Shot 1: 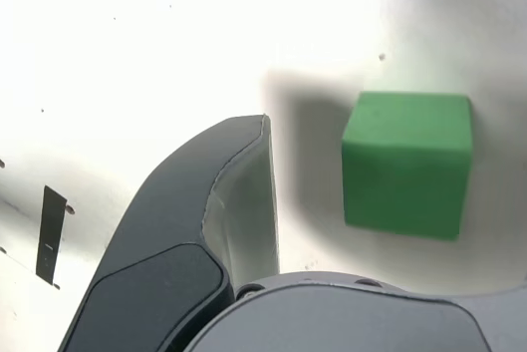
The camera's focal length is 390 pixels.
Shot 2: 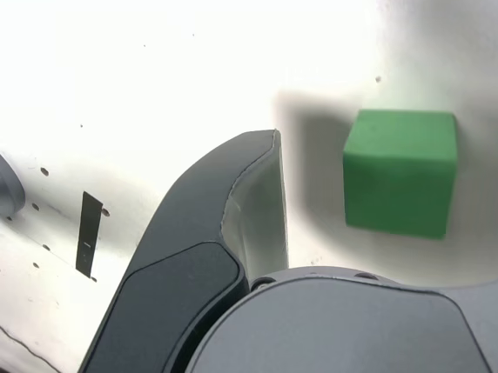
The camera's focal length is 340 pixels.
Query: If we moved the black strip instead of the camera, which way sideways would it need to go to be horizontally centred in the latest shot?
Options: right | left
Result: right
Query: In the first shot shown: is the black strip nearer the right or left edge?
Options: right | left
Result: left
